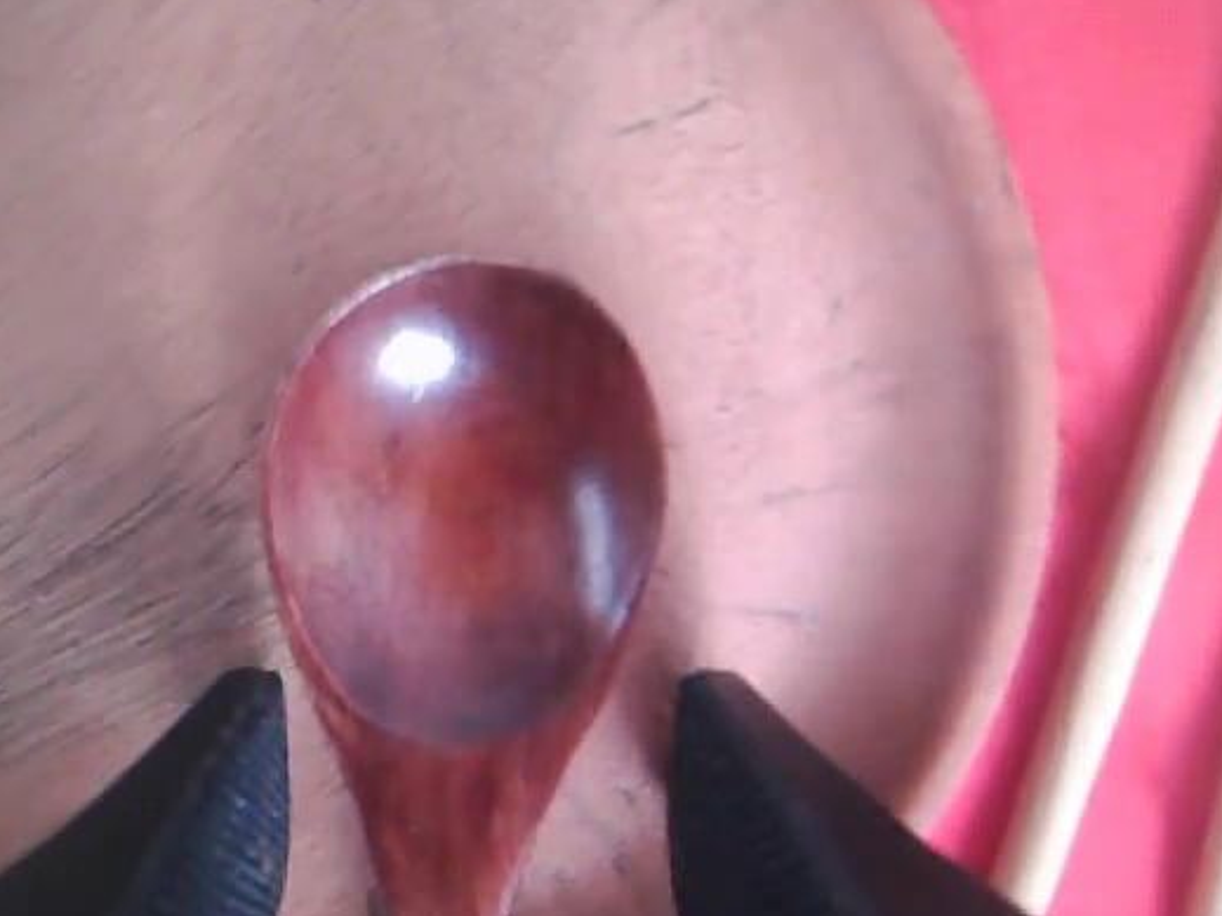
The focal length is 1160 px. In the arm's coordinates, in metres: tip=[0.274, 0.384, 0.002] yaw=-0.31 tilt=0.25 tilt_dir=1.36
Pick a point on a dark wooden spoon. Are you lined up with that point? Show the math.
Dark wooden spoon: at (462, 505)
Where the gripper would land: (491, 757)
Gap right in the image: about -0.003 m
Gap up in the image: about 0.027 m
Image right, in the arm's axes = (cos(yaw), sin(yaw)) = (cos(-0.31), sin(-0.31)) = (0.952, -0.305)
Image up, in the arm's axes = (-sin(yaw), cos(yaw)) = (0.305, 0.952)
Move = gap right * image right + gap up * image up = -0.003 * (0.952, -0.305) + 0.027 * (0.305, 0.952) = (0.005, 0.027) m
Goal = tip + move = (0.274, 0.384) + (0.005, 0.027) = (0.279, 0.411) m
Distance to move = sqrt(0.005^2 + 0.027^2) = 0.027 m
Lined up (within 0.02 m)? 0.027 >= 0.02, so no
